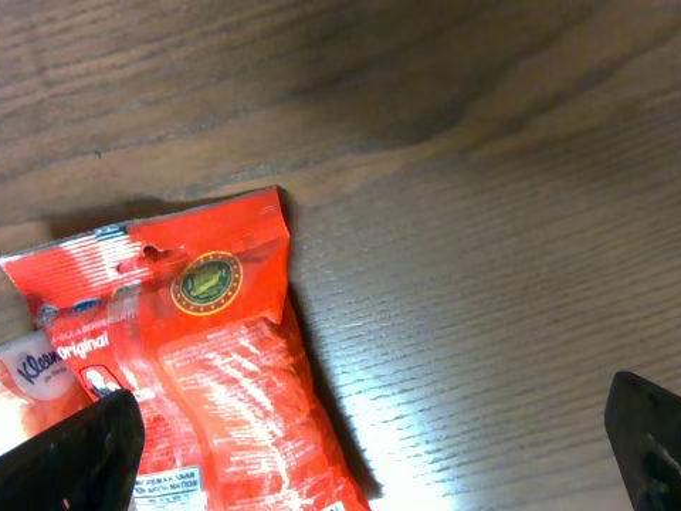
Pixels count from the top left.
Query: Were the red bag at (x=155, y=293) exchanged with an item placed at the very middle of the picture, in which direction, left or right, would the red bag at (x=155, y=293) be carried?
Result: right
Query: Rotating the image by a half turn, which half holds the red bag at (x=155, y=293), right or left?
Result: right
